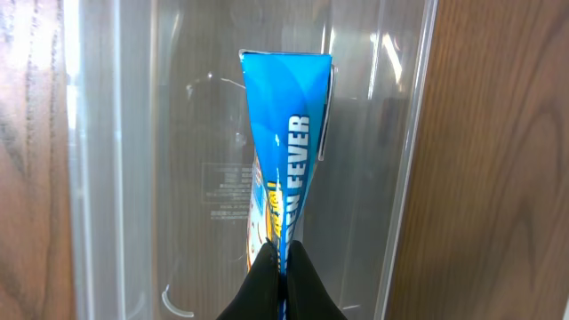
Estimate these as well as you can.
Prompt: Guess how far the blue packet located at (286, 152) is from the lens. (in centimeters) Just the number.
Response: 7.7

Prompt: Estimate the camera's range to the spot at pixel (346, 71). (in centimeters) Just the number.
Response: 21.8

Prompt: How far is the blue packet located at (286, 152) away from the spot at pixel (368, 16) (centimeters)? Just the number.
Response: 18.3

